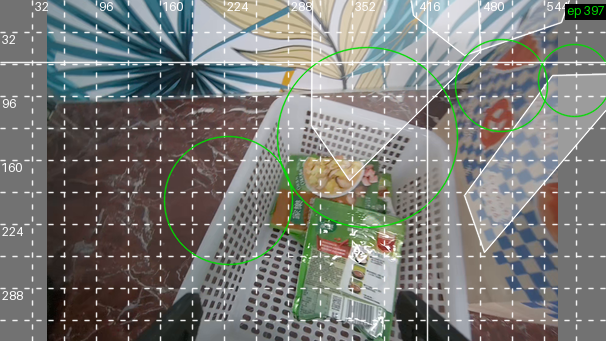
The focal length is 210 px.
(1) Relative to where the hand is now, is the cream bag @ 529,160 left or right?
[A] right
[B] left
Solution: A
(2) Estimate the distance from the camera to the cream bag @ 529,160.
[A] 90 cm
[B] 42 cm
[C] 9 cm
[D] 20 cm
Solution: D
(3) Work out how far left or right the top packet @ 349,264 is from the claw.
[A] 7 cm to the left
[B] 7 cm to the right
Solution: B
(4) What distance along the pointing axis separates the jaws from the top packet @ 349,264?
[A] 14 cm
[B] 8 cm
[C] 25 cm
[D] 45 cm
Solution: A
